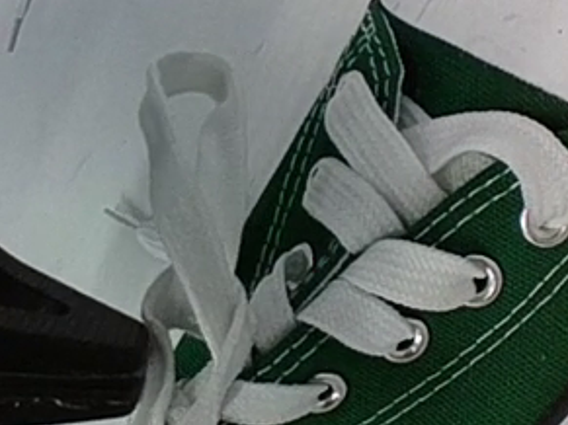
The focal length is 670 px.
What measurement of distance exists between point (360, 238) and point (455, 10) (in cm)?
4.6

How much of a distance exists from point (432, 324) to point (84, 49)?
0.645 ft

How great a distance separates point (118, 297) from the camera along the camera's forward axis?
0.229 metres

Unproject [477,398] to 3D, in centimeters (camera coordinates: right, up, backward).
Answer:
(3.6, -3.5, -11.9)

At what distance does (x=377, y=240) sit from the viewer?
0.119 metres

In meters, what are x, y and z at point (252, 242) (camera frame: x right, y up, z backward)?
(-0.007, -0.007, -0.146)

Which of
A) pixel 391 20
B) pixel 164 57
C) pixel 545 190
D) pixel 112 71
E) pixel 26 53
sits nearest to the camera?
pixel 545 190

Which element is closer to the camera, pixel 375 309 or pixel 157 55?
pixel 375 309

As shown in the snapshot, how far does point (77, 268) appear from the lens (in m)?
0.244

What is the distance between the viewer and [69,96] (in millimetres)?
262

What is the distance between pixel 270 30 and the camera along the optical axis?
0.670 feet

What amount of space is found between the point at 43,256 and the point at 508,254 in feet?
0.646

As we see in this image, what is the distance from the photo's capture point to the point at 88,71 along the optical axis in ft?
0.842

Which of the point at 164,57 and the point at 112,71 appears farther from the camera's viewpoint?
the point at 112,71

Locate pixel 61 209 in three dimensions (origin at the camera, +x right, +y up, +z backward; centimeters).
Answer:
(-8.7, 0.0, -25.5)

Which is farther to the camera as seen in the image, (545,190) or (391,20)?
(391,20)

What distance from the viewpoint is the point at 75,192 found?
0.251 metres

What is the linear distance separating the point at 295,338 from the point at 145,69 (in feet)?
0.487

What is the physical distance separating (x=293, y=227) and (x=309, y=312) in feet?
0.076

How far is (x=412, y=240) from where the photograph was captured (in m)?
0.118

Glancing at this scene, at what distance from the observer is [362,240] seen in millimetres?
120

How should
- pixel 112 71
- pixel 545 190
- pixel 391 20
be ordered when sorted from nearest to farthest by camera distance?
1. pixel 545 190
2. pixel 391 20
3. pixel 112 71

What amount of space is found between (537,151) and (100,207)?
17.3 centimetres
